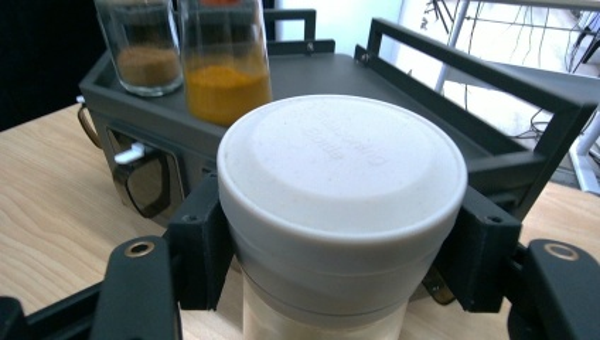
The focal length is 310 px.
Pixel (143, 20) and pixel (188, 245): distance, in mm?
250 millimetres.
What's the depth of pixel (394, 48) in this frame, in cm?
163.6 centimetres.
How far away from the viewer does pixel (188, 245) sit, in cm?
6.6 centimetres.
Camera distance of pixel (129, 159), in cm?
23.2 centimetres.
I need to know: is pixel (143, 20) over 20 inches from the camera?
No.
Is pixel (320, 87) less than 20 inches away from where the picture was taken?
Yes.
